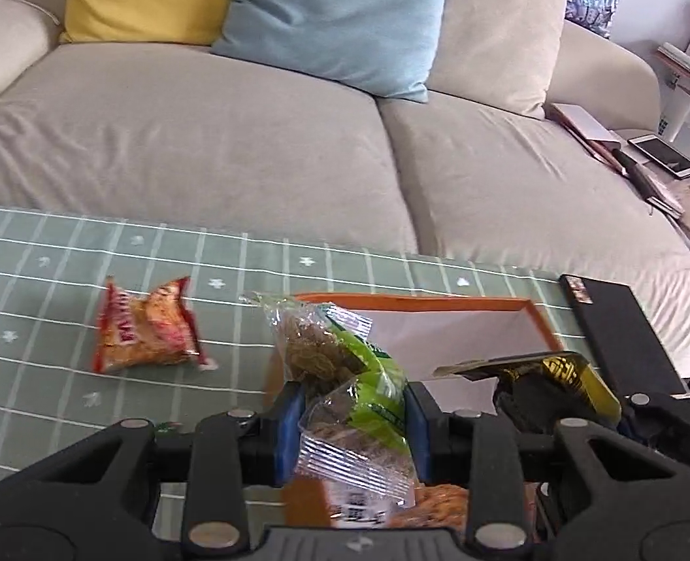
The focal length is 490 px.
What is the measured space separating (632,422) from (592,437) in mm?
69

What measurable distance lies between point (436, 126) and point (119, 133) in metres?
0.567

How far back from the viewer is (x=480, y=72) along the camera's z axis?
1017 mm

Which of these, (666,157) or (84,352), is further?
(666,157)

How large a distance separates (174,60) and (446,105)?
565mm

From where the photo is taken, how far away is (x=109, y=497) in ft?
0.218

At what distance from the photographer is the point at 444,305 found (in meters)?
0.378

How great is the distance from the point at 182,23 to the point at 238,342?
2.564 feet

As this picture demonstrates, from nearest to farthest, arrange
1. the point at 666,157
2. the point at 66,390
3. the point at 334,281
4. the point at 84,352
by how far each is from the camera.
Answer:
the point at 66,390 < the point at 84,352 < the point at 334,281 < the point at 666,157

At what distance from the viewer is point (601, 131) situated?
1.113 metres

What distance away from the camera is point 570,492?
0.076 meters

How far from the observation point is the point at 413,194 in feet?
2.400

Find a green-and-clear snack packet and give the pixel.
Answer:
[351, 384]

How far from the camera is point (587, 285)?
63.6 cm

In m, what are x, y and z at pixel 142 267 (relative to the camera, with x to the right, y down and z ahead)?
(-0.208, -0.014, 0.471)

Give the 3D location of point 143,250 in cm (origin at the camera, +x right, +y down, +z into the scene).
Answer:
(-21.5, -3.2, 48.8)

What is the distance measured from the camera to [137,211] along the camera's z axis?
546 mm

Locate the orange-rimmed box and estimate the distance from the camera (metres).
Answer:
(416, 303), 0.369 metres
